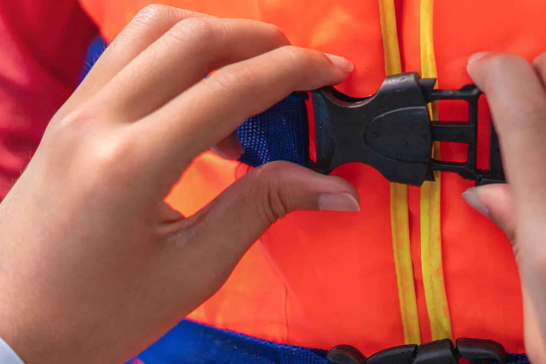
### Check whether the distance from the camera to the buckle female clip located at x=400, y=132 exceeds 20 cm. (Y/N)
Y.

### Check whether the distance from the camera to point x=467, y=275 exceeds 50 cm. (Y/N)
N.

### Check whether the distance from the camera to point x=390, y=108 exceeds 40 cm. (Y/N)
N.

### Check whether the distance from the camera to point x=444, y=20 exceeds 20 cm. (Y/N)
Y.

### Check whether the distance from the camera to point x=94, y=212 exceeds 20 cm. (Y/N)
Y.

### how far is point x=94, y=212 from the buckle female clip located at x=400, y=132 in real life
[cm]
11.5 cm.

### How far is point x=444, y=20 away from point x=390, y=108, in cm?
4.2 cm.

